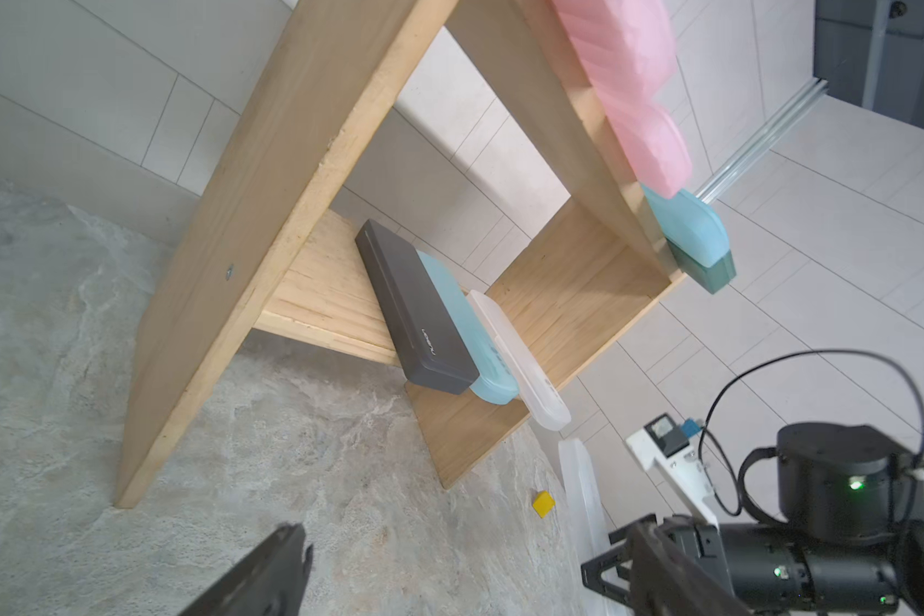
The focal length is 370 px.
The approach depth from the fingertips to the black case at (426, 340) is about 8 inches.
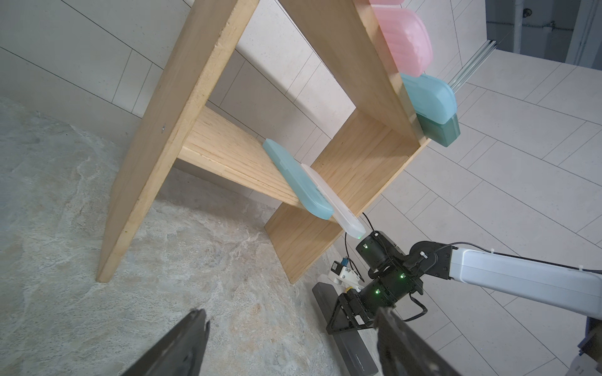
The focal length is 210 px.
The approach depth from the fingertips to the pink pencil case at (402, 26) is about 8 inches.
